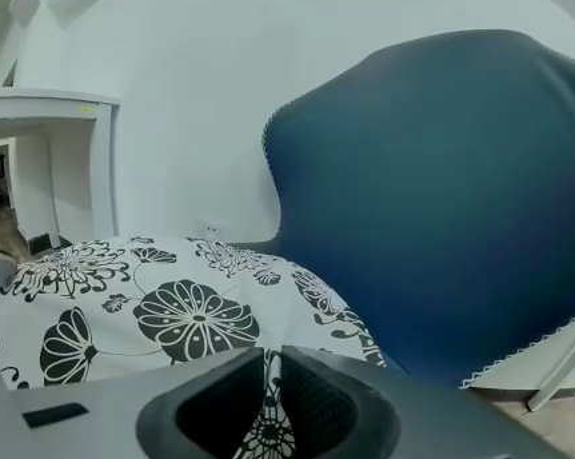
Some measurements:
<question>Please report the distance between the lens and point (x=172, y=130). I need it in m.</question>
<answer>0.485 m</answer>
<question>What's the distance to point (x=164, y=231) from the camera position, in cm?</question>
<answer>56.9 cm</answer>
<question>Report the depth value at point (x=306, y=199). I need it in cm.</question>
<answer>33.2 cm</answer>
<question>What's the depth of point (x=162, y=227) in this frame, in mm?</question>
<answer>570 mm</answer>
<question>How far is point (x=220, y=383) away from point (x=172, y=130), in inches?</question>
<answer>24.2 in</answer>
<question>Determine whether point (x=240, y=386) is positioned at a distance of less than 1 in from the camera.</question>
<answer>Nope</answer>
